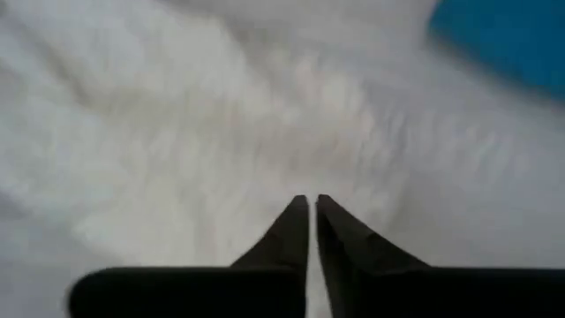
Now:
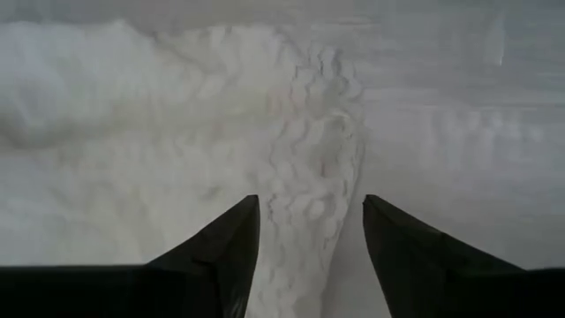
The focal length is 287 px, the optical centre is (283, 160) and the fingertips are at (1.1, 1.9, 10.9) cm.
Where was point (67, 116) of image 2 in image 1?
[139, 89]
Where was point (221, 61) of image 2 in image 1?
[303, 92]
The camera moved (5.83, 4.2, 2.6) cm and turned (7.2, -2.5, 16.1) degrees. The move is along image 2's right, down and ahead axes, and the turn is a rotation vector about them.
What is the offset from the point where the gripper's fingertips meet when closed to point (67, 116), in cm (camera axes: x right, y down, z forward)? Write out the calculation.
Same point in image 1: (139, 89)
Lens distortion: small
With the camera's turn undone = (139, 89) rotated by (-7.2, 2.5, -16.1) degrees = (148, 166)
Disparity in x = 148 - 67 = 81 px
Pixels from centre = 148 - 283 = -135 px
Depth = (focal length * move right - pixels from centre * move ahead) / disparity = (287 * 5.83 - (-135) * 2.6) / 81 = (1673.21 - (-351)) / 81 = 2024.21 / 81 = 25.0 cm
Right of the camera: about -19.1 cm
Down from the camera: about -3.9 cm
From the fingertips = (right, down, depth) - fingertips = (-19.1, -3.9, 25.0) - (1.1, 1.9, 10.9) = (-20.2, -5.8, 14.1) cm
If I closed now, would that point be between the fingertips? no
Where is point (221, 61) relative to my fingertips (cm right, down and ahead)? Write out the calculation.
Same point in image 1: (303, 92)
Lens distortion: small
With the camera's turn undone = (303, 92) rotated by (-7.2, 2.5, -16.1) degrees = (301, 124)
Disparity in x = 301 - 221 = 80 px
Pixels from centre = 301 - 283 = 18 px
Depth = (focal length * move right - pixels from centre * move ahead) / disparity = (287 * 5.83 - 18 * 2.6) / 80 = (1673.21 - 46.8) / 80 = 1626.41 / 80 = 20.3 cm
Right of the camera = (x - centre x) * depth / focal length = (221 - 283) * 20.3 / 287 = -4.4 cm
Down from the camera = (y - centre y) * depth / focal length = (61 - 160) * 20.3 / 287 = -7.0 cm
From the fingertips = (right, down, depth) - fingertips = (-4.4, -7.0, 20.3) - (1.1, 1.9, 10.9) = (-5.5, -8.9, 9.4) cm
If I closed now, would that point be between the fingertips? no
